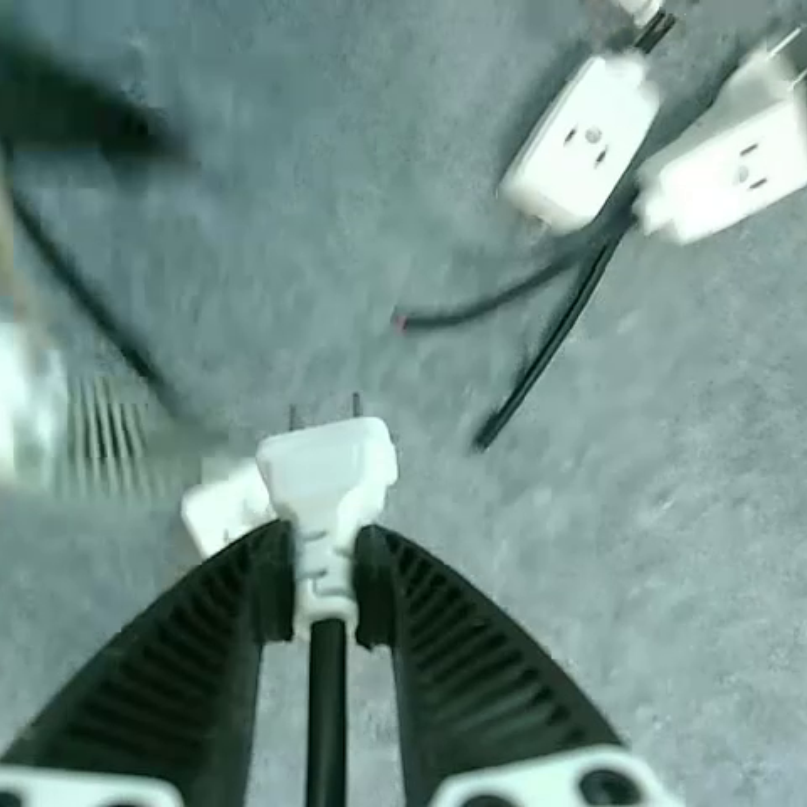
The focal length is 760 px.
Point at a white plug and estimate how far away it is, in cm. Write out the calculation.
Pixel: (577, 152)
Edges: (537, 216), (641, 55)
Size in the image = sqrt((641 - 537)**2 + (216 - 55)**2) = 192 px
True size ~ 6.1 cm
Depth = focal length * true size / size in the image = 760 * 6.1 / 192 = 24.1 cm
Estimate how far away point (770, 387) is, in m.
0.267
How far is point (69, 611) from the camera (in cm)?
23.4
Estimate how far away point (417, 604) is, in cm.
11.0
